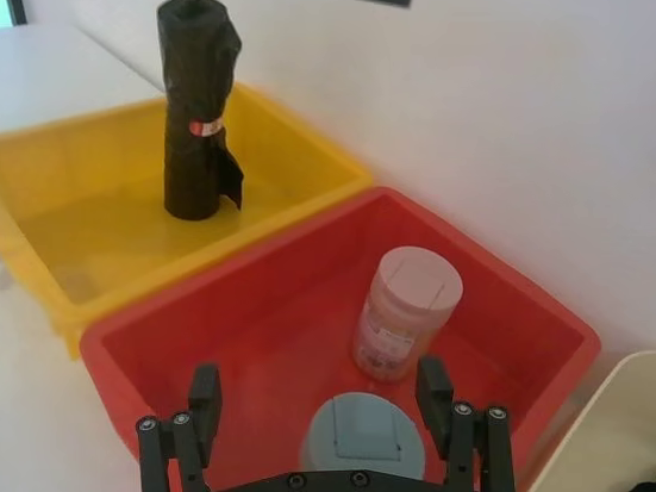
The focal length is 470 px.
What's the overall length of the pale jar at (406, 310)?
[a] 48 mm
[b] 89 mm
b
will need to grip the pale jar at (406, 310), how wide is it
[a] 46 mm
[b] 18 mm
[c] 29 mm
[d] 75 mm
a
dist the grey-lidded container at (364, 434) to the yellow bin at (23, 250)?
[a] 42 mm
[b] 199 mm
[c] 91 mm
b
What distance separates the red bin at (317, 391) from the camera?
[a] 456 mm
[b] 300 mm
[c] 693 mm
b
